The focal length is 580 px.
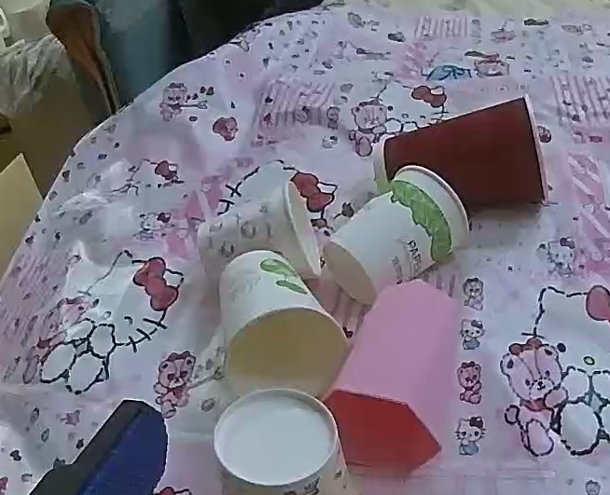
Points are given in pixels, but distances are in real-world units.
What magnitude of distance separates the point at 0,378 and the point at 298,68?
0.50 meters

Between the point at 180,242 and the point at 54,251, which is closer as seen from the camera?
the point at 180,242

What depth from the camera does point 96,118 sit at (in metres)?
0.68

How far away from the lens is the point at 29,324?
0.43m

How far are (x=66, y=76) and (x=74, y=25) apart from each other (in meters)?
0.28

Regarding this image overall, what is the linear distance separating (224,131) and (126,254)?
205 mm

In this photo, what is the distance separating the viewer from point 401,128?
586mm

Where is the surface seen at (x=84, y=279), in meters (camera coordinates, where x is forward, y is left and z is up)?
(0.448, 0.182, -0.026)

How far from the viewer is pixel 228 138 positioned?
0.61 m

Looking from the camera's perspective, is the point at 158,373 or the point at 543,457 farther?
the point at 158,373

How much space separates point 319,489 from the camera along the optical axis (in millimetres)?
223

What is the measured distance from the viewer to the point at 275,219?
1.244ft

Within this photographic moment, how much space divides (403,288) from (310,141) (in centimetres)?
28.4

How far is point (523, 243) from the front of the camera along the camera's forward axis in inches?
16.19

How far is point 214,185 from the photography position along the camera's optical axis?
51.8 cm

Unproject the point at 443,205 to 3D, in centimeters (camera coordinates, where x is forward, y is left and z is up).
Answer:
(37.7, -9.2, 2.8)

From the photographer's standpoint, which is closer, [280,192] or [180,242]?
[280,192]

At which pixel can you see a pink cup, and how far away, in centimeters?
(401,378), 27.0 centimeters
